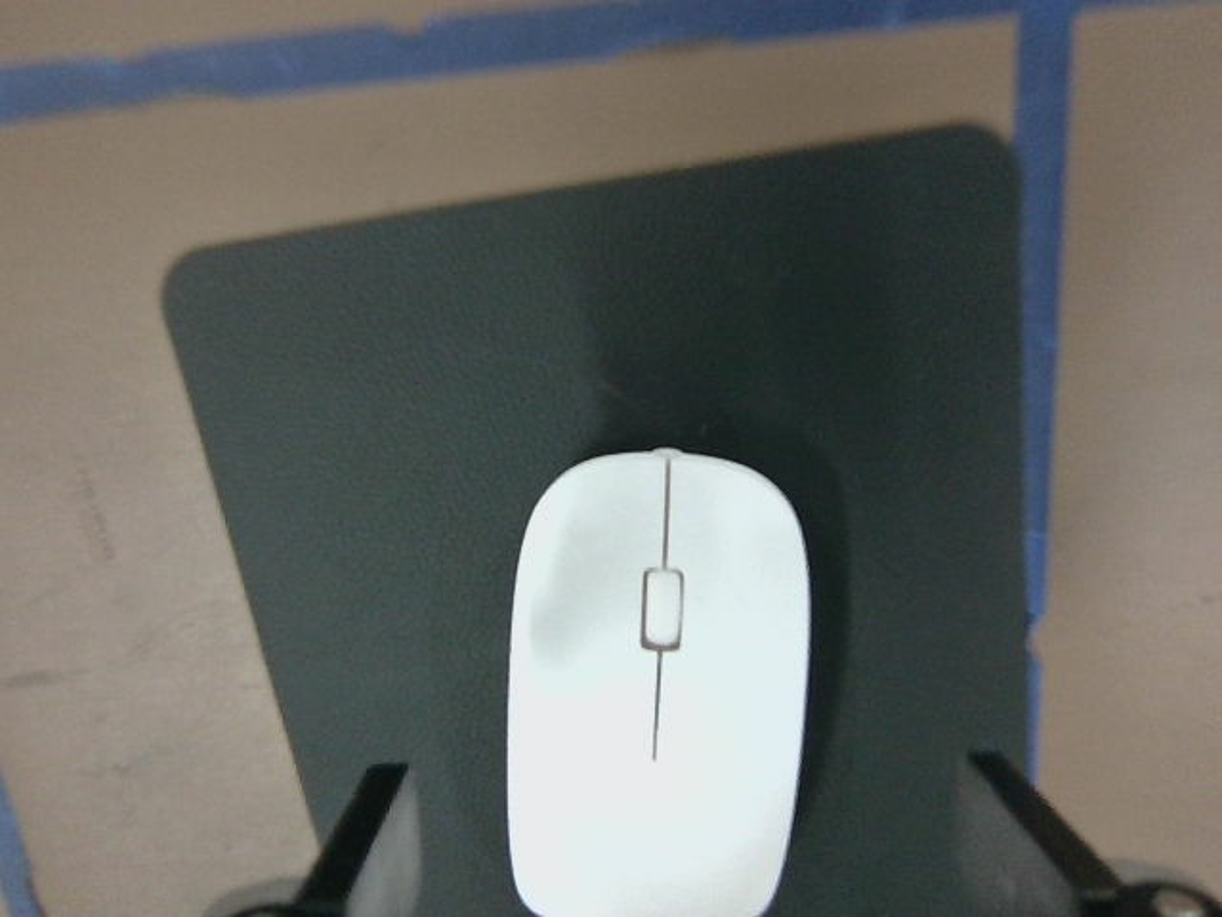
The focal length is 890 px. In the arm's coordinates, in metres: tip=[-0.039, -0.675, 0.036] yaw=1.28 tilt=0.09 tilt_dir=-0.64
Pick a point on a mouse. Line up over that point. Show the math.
Mouse: pixel (659, 631)
Going straight down, the gripper lands at: (677, 744)
Gap right in the image ≈ -0.004 m
Gap up in the image ≈ 0.023 m
Image right, in the arm's axes = (cos(yaw), sin(yaw)) = (cos(1.28), sin(1.28)) = (0.287, 0.958)
Image up, in the arm's axes = (-sin(yaw), cos(yaw)) = (-0.958, 0.287)
Move = gap right × image right + gap up × image up = -0.004 × (0.287, 0.958) + 0.023 × (-0.958, 0.287) = (-0.023, 0.003) m
Goal = tip + move = (-0.039, -0.675) + (-0.023, 0.003) = (-0.062, -0.672) m
Distance to move = √((-0.023)² + 0.003²) = 0.023 m
Already lined up (within 0.02 m)? 0.023 ≥ 0.02, so no
